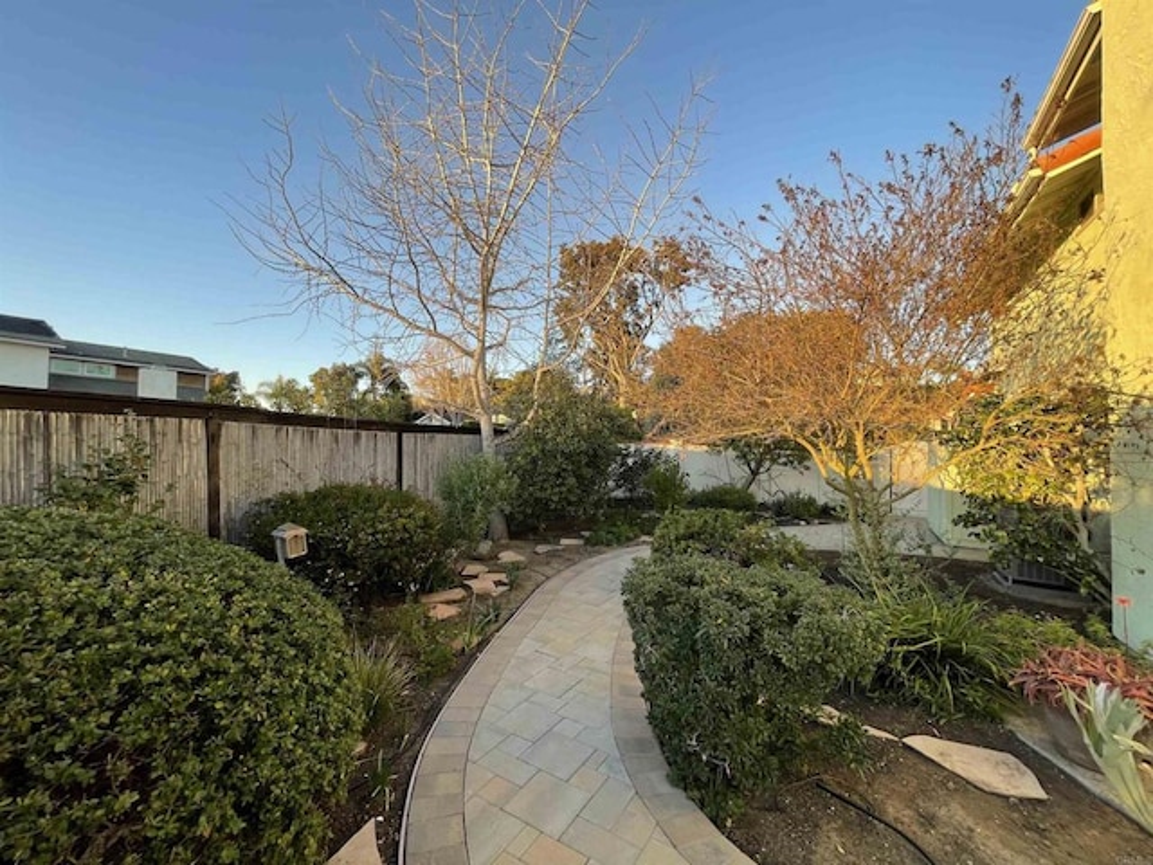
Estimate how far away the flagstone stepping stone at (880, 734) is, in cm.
305.3
